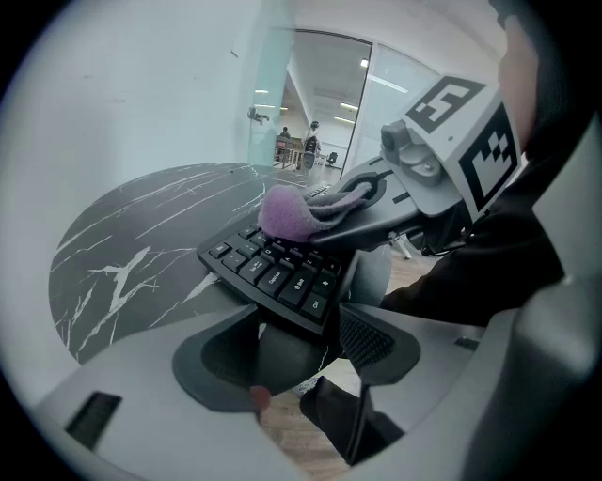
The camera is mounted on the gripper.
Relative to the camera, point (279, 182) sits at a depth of 434 millimetres.
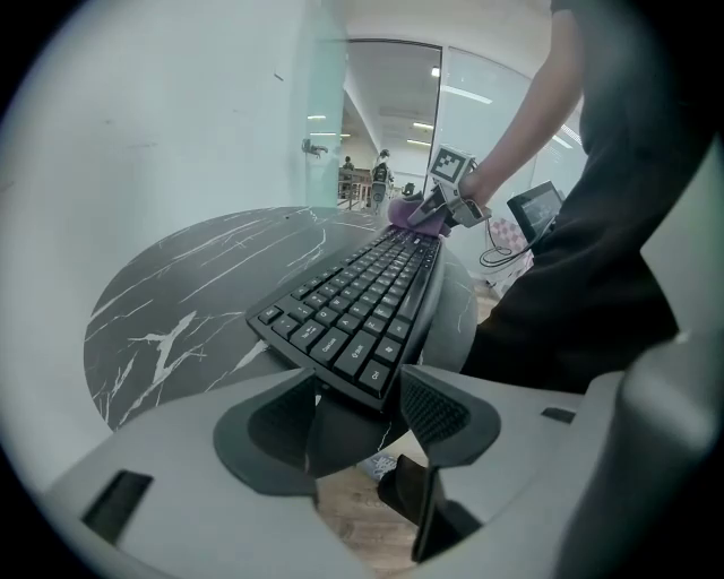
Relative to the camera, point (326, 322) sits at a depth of 134 millimetres.
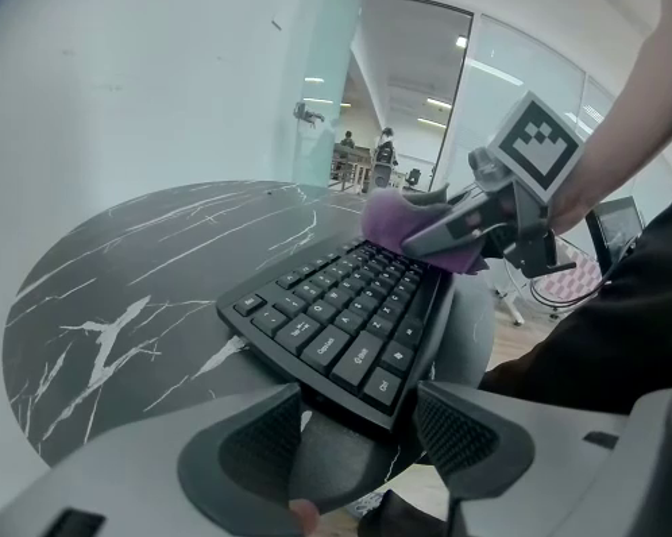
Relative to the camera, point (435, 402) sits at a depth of 67 millimetres.
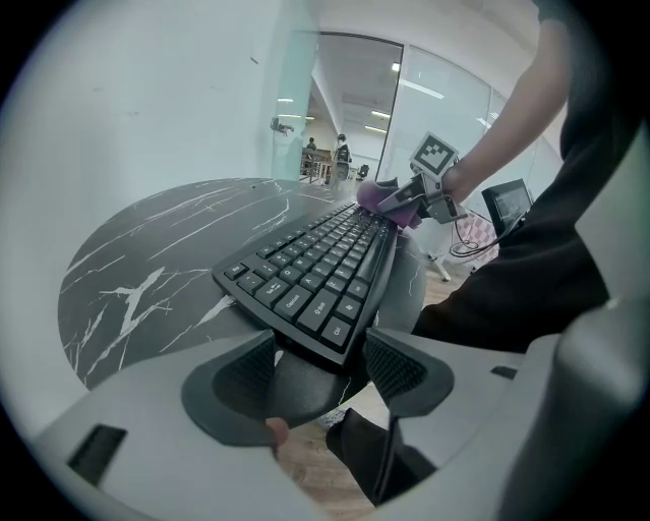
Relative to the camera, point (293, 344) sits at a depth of 94 millimetres.
